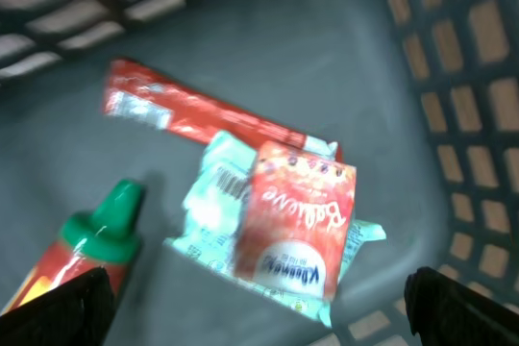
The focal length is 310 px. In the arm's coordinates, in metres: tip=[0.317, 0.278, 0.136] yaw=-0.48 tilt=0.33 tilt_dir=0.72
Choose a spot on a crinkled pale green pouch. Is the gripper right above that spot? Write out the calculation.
Crinkled pale green pouch: at (217, 195)
Going straight down, the gripper lands at: (246, 224)
Offset right in the picture ≈ -0.015 m
Offset up in the picture ≈ 0.008 m
Picture right, in the arm's axes = (cos(yaw), sin(yaw)) = (cos(-0.48), sin(-0.48)) = (0.887, -0.462)
Picture up, in the arm's axes = (-sin(yaw), cos(yaw)) = (0.462, 0.887)
Move = offset right × picture right + offset up × picture up = -0.015 × (0.887, -0.462) + 0.008 × (0.462, 0.887) = (-0.010, 0.014) m
Goal = tip + move = (0.317, 0.278) + (-0.010, 0.014) = (0.307, 0.292) m
Length of the move = √((-0.010)² + 0.014²) = 0.017 m
Lined up (within 0.02 m)? 0.017 < 0.02, so yes
